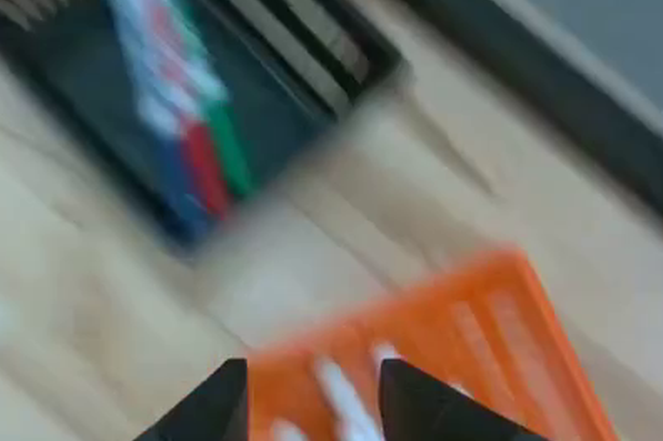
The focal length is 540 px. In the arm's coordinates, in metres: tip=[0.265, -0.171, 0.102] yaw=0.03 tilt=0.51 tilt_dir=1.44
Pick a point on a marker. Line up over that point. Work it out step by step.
Marker: pixel (288, 431)
Going straight down, the gripper lands at: (263, 368)
Error right in the picture ~ 0.009 m
Error up in the picture ~ -0.025 m
Picture right, in the arm's axes = (cos(yaw), sin(yaw)) = (cos(0.03), sin(0.03)) = (1.000, 0.030)
Picture up, in the arm's axes = (-sin(yaw), cos(yaw)) = (-0.030, 1.000)
Move = error right * picture right + error up * picture up = 0.009 * (1.000, 0.030) + (-0.025) * (-0.030, 1.000) = (0.010, -0.025) m
Target = tip + move = (0.265, -0.171) + (0.010, -0.025) = (0.275, -0.196) m
Distance to move = sqrt(0.010**2 + (-0.025)**2) = 0.027 m
Lined up already (within 0.02 m)? 0.027 >= 0.02, so no
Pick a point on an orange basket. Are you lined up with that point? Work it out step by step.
Orange basket: pixel (470, 324)
Going straight down, the gripper lands at: (263, 368)
Error right in the picture ~ 0.084 m
Error up in the picture ~ 0.018 m
Picture right, in the arm's axes = (cos(yaw), sin(yaw)) = (cos(0.03), sin(0.03)) = (1.000, 0.030)
Picture up, in the arm's axes = (-sin(yaw), cos(yaw)) = (-0.030, 1.000)
Move = error right * picture right + error up * picture up = 0.084 * (1.000, 0.030) + 0.018 * (-0.030, 1.000) = (0.083, 0.021) m
Target = tip + move = (0.265, -0.171) + (0.083, 0.021) = (0.348, -0.150) m
Distance to move = sqrt(0.083**2 + 0.021**2) = 0.086 m
Lined up (within 0.02 m)? 0.086 >= 0.02, so no
